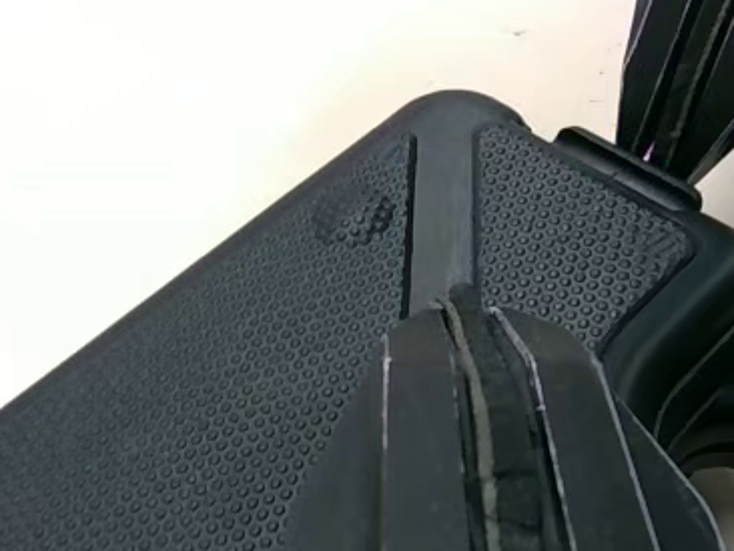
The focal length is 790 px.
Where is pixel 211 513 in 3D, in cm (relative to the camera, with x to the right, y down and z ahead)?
(-2.0, 3.0, 9.9)

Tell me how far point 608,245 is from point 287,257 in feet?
0.166

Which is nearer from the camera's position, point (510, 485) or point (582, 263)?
point (510, 485)

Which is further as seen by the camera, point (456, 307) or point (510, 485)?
point (456, 307)

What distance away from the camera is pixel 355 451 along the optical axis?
6.5 cm

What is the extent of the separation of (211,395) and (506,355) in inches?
2.13

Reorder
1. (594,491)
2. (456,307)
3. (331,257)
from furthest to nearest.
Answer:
(331,257) → (456,307) → (594,491)

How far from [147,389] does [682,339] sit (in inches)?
3.03

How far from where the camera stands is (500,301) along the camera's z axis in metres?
0.108

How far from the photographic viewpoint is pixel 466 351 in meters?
0.075

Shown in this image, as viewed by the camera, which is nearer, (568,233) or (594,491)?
(594,491)

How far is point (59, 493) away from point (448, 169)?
75 millimetres

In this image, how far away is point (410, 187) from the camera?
0.131 metres

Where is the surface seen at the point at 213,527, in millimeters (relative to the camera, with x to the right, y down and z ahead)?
(-19, 31, 97)

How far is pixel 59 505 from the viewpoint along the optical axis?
0.356ft

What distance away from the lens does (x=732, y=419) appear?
114 mm

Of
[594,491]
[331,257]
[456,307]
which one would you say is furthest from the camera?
[331,257]

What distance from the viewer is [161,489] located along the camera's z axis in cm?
10.4

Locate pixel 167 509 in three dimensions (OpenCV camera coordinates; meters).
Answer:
(-0.026, 0.030, 0.102)

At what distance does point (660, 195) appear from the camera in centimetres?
11.9

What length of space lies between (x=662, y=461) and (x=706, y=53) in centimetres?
8.0

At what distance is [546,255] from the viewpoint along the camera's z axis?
0.365 feet
